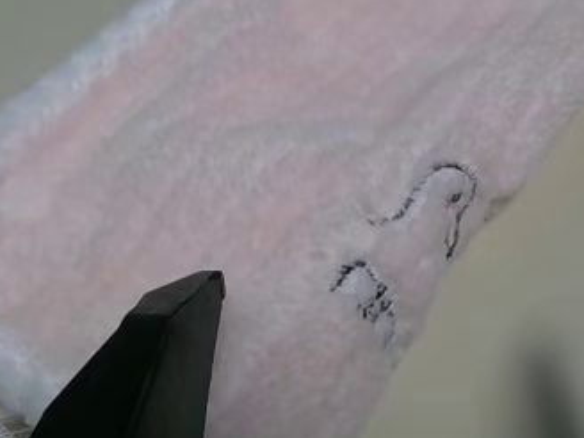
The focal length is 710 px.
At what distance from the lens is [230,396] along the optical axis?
12.2 cm

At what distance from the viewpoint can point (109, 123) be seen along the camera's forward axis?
0.170 m

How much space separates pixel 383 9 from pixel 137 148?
0.292 feet

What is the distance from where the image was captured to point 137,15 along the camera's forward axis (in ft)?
0.627

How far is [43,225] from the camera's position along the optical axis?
15.1 centimetres

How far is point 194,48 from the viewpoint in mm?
188

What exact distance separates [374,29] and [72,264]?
107 millimetres

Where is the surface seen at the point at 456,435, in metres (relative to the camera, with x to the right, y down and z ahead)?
(0.035, 0.046, 0.146)

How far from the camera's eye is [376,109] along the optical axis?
0.177 metres

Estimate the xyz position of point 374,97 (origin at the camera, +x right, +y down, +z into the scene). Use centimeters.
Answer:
(2.2, -3.1, 18.2)

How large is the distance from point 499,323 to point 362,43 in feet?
0.282

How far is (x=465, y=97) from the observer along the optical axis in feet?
0.574

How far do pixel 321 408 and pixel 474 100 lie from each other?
0.291ft

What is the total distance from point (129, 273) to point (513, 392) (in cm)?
8.5

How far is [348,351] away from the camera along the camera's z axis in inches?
5.13

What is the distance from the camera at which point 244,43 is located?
0.626 ft

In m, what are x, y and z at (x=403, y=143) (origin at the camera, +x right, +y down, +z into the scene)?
(0.026, -0.017, 0.162)

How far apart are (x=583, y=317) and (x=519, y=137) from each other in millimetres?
46
